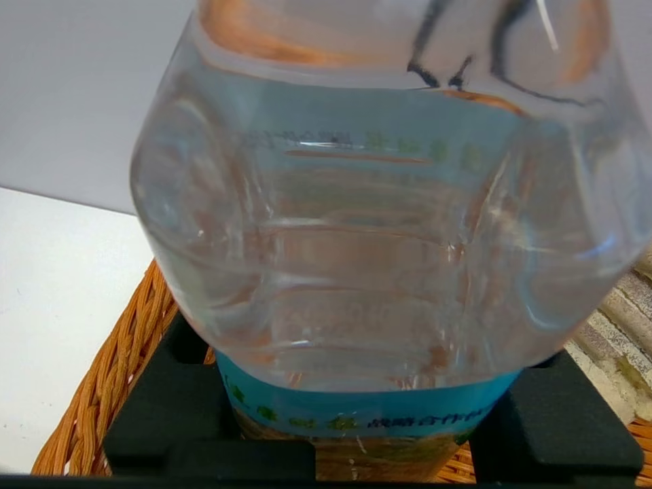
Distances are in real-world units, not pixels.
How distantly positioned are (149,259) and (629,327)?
25.6cm

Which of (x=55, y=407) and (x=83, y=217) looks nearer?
(x=55, y=407)

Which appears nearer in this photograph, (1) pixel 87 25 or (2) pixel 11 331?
(1) pixel 87 25

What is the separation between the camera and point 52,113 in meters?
0.249

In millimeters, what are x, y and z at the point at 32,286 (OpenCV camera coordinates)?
(-182, 26, 264)

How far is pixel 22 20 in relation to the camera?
20.6 cm

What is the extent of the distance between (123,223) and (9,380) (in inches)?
4.67

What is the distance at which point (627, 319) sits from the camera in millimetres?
165

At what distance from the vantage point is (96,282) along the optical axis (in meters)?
0.268

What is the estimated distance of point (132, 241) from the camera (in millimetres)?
290

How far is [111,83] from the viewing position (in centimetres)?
22.4

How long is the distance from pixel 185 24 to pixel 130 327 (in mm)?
133

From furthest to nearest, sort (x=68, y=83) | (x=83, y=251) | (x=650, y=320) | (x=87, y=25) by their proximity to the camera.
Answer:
(x=83, y=251), (x=68, y=83), (x=87, y=25), (x=650, y=320)

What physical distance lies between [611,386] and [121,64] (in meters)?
0.253

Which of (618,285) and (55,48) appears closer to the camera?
(618,285)

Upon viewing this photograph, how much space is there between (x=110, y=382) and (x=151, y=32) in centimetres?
15.3

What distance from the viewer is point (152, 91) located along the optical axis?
0.735 feet

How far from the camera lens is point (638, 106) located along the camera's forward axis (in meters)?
0.178

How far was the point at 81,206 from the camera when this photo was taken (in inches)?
12.11

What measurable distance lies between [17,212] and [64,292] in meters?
0.088

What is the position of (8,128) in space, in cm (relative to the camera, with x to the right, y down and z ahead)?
(-19.8, -7.3, 26.6)

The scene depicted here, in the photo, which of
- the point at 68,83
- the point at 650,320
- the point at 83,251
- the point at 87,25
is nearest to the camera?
the point at 650,320

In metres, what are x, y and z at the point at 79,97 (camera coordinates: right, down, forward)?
(-0.135, -0.080, 0.236)
